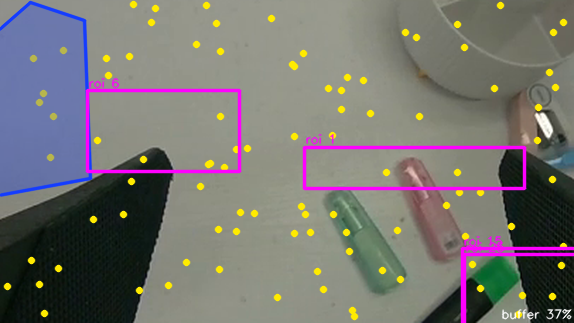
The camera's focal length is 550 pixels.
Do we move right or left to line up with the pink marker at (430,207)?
right
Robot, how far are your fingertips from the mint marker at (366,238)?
roughly 28.0 centimeters
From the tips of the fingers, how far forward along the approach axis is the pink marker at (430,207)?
roughly 14.5 centimeters
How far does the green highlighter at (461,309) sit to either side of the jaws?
right 8.5 centimeters
